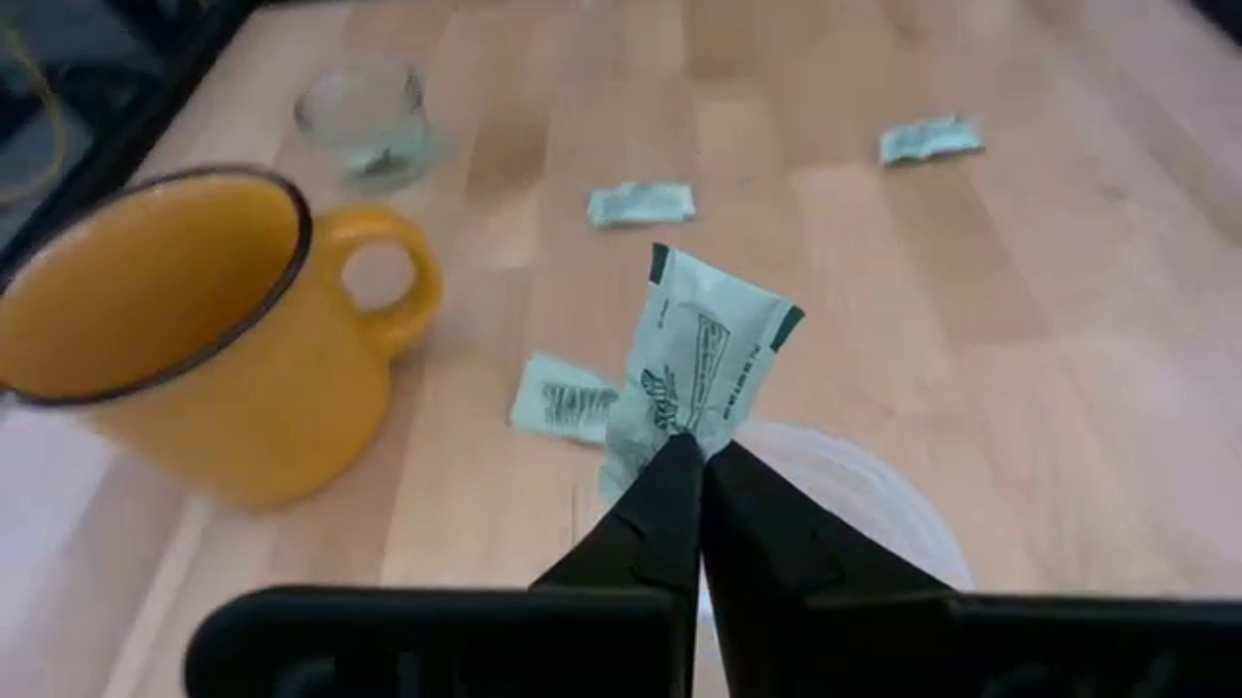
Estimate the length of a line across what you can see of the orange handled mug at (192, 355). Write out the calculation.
Real size ≈ 10.9 cm
Edge pixels: (144, 456), (279, 179)
Size in pixels = √((279 − 144)² + (456 − 179)²) = 308 px
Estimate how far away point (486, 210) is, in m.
0.37
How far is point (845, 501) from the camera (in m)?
0.20
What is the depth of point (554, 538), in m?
0.24
